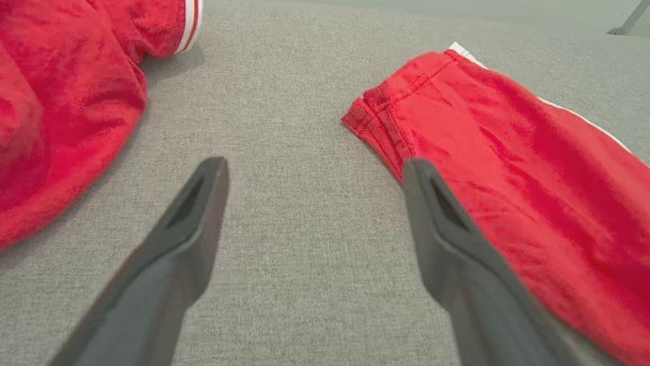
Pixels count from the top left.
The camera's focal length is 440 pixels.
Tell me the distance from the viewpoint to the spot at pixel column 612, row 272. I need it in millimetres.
247

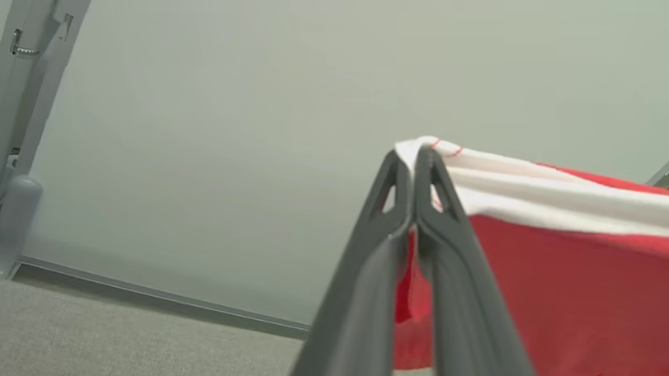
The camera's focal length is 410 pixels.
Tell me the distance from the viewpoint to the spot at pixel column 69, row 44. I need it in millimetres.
471

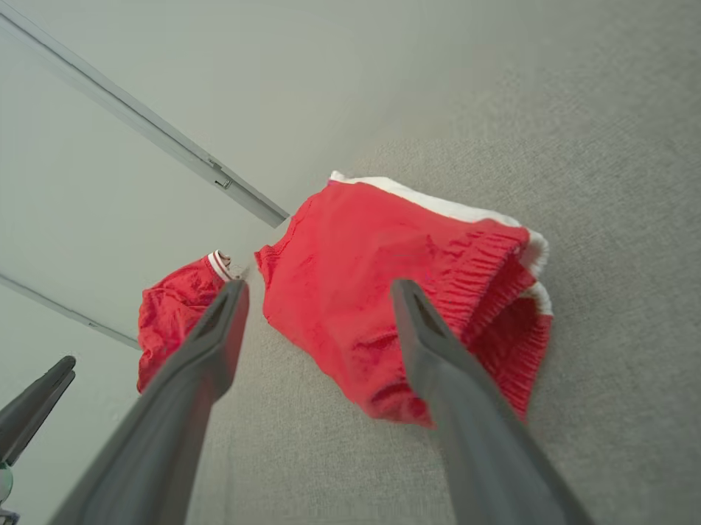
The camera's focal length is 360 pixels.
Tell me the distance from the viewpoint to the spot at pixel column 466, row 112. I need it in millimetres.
311

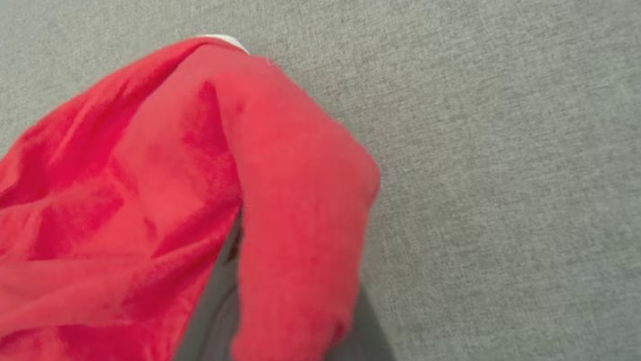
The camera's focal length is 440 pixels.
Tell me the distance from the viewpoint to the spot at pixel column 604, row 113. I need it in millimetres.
134

